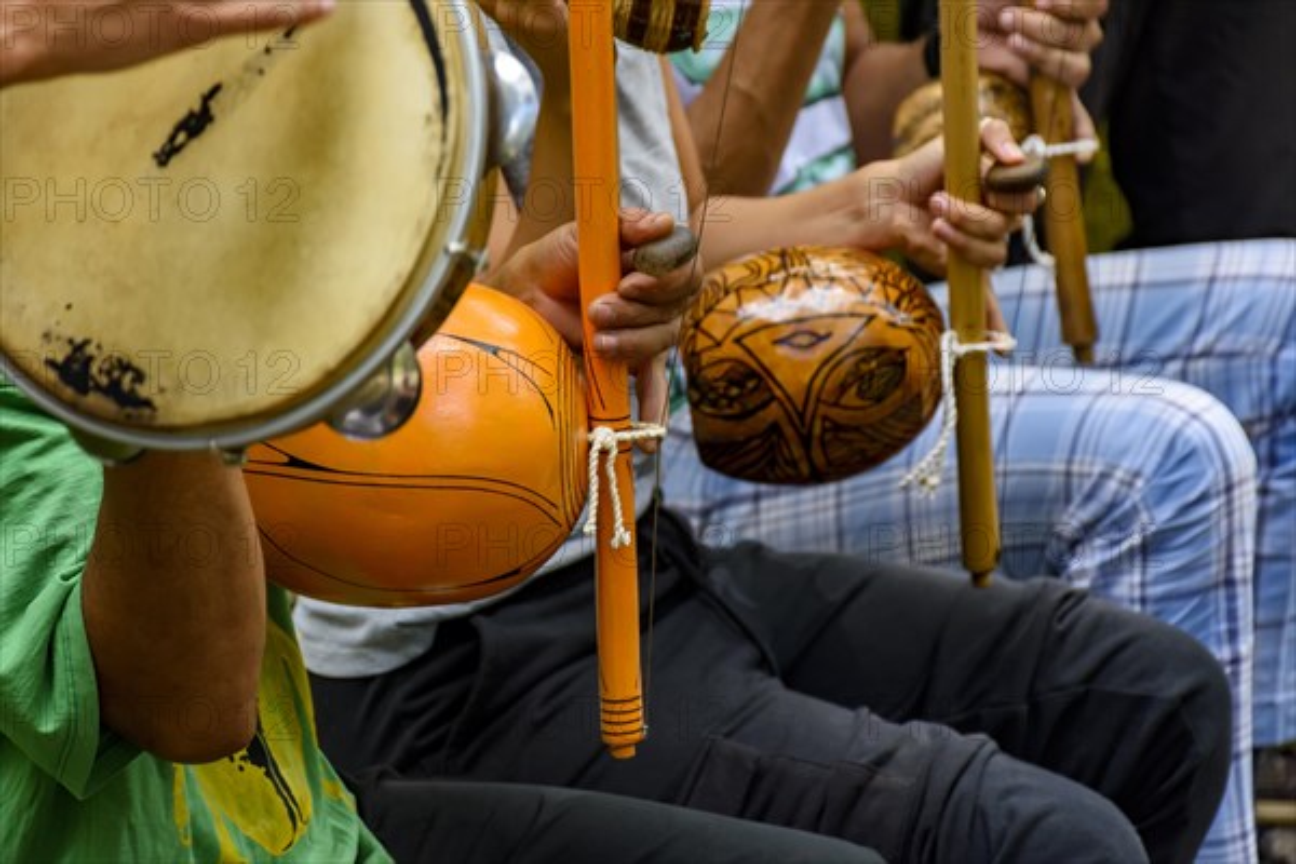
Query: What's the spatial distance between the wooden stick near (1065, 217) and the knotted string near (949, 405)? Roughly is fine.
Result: 0.4 m
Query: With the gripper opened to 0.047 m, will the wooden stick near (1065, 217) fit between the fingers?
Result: yes
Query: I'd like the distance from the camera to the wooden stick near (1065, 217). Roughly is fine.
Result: 2.1 m
